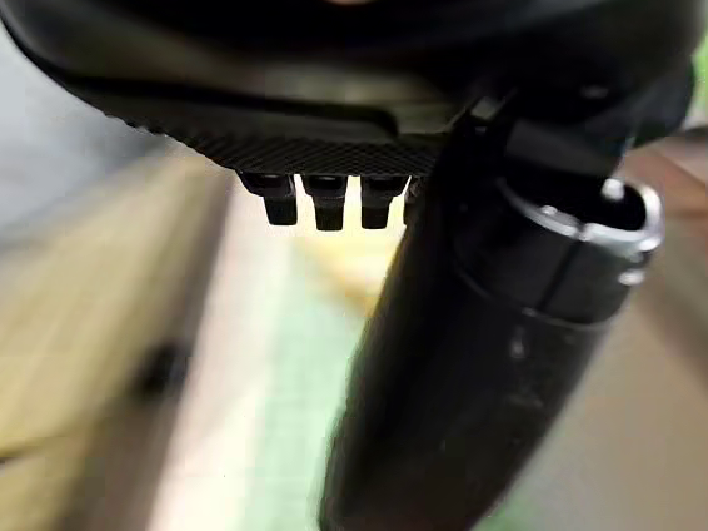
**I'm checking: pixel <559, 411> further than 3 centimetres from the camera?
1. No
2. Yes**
2

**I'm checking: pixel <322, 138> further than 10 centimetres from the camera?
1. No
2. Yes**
1

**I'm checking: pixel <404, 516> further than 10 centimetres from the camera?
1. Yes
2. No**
2

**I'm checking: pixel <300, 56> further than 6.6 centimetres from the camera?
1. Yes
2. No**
2

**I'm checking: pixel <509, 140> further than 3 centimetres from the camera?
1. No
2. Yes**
2

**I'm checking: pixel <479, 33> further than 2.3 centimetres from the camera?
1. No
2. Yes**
2

